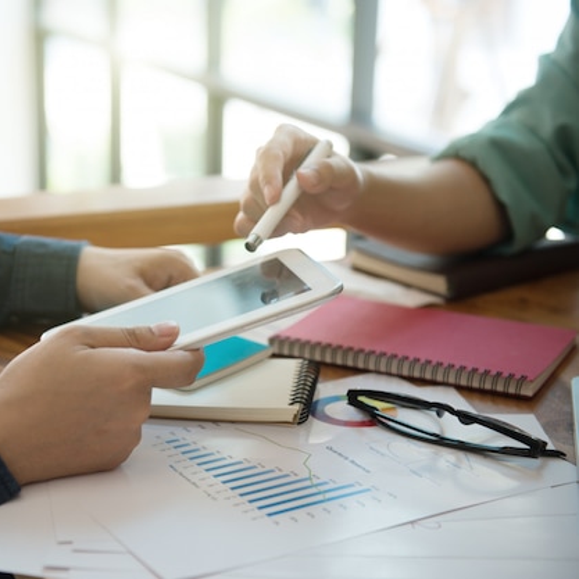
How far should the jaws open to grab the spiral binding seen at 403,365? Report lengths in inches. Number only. 0.4
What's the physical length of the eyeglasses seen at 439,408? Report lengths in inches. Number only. 5.2
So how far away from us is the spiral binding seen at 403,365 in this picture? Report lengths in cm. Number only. 101.3
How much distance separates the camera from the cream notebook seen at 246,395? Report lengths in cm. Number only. 95.7
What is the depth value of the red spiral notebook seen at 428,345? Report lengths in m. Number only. 1.039
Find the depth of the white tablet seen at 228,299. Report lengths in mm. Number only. 965
